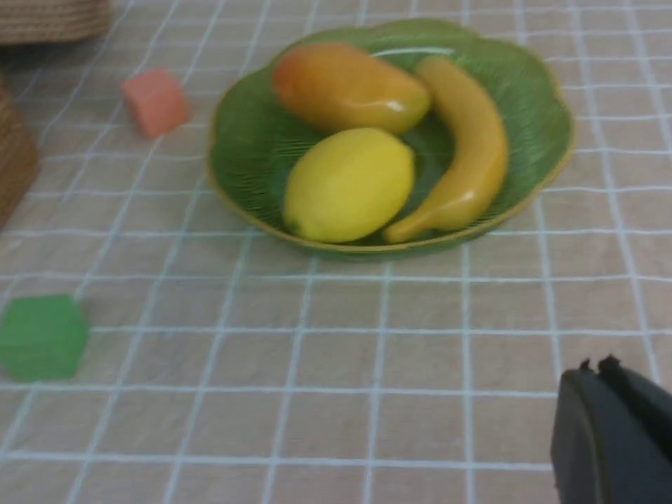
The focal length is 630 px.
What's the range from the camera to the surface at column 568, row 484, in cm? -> 9.0 centimetres
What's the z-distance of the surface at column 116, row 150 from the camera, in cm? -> 51.2 centimetres
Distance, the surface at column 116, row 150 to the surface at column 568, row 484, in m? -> 0.484 metres
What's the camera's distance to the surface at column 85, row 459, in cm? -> 33.0 centimetres
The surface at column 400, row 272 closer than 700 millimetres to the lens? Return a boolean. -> true
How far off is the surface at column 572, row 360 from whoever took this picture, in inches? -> 13.4 inches
